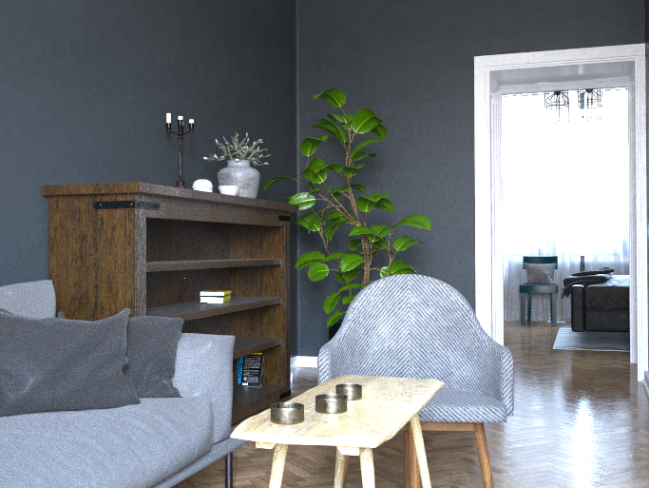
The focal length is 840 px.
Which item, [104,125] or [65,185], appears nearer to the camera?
[65,185]

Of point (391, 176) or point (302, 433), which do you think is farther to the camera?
point (391, 176)

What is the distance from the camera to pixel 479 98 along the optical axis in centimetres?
607

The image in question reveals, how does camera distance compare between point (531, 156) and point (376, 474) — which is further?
point (531, 156)

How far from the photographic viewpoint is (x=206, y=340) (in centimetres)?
297

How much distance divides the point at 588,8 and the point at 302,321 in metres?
3.05

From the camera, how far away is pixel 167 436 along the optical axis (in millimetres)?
2510

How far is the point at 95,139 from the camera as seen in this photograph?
3.81 meters

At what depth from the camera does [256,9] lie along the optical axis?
5719 mm

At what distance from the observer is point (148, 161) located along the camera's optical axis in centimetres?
428

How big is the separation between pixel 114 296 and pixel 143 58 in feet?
4.79

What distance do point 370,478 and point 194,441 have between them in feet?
3.34

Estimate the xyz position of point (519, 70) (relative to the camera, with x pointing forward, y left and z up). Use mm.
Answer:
(6367, -1460, 1298)

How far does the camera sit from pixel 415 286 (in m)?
3.11

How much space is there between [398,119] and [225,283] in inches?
79.3

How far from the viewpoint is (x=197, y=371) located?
292cm

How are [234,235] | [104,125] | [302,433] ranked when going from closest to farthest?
[302,433], [104,125], [234,235]

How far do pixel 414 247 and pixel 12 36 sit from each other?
3.63 meters

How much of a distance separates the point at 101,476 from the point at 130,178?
2216mm

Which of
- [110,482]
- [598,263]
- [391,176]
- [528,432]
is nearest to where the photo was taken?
[110,482]

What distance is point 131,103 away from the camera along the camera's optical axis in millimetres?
4124

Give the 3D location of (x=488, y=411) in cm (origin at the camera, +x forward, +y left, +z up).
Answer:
(270, -52, -53)

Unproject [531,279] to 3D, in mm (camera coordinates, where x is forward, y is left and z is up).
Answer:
(10073, -2451, -416)
